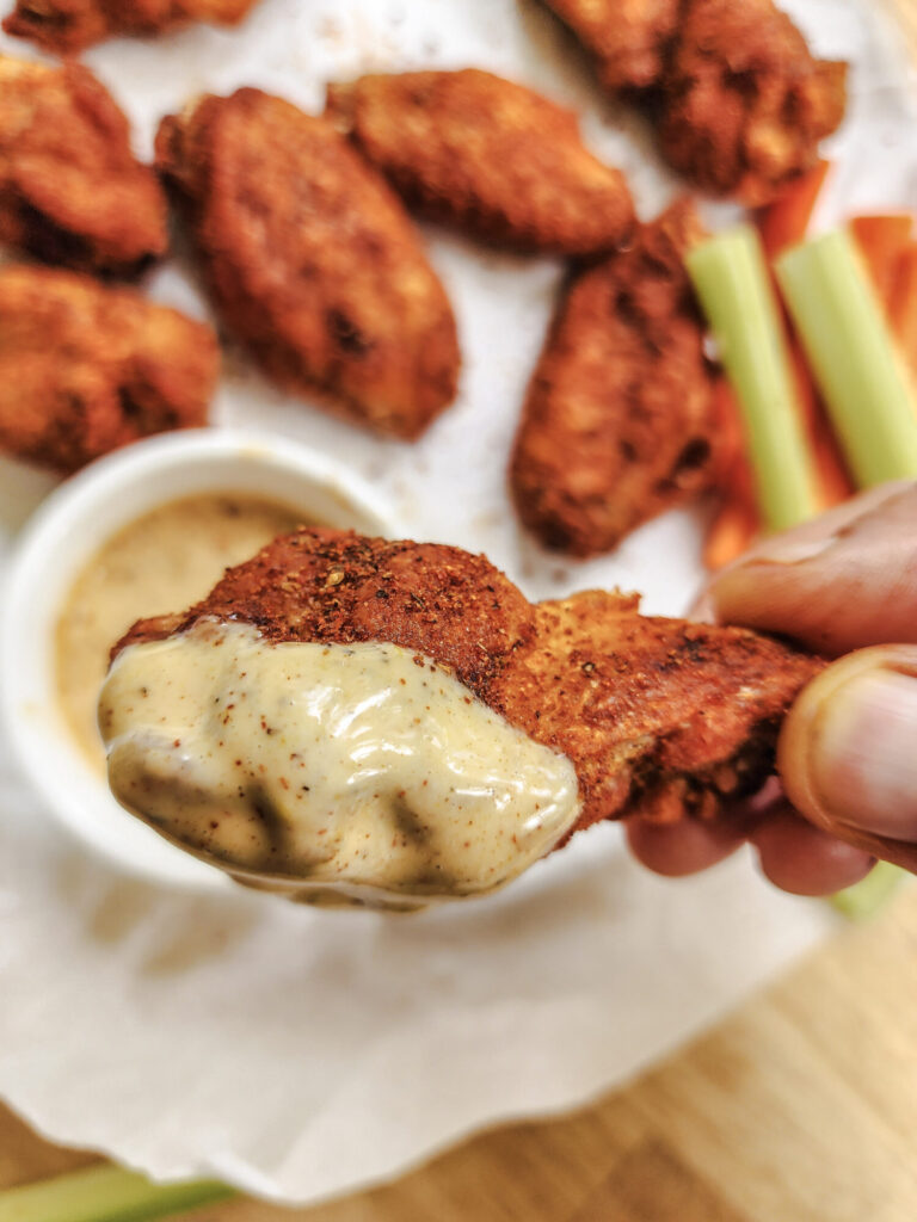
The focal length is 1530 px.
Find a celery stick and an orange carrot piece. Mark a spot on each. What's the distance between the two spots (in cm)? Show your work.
Celery stick: at (757, 369), depth ≈ 27.4 cm
Orange carrot piece: at (792, 210), depth ≈ 28.6 cm
Offset in the image plane ≈ 3.3 cm
Depth offset = 28.6 - 27.4 = 1.2 cm
Total distance = √(offset in the image plane² + depth offset²) = √(3.3² + 1.2²) = 3.5 cm
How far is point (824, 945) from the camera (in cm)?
28.5
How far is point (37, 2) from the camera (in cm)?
25.8
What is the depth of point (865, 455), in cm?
28.1
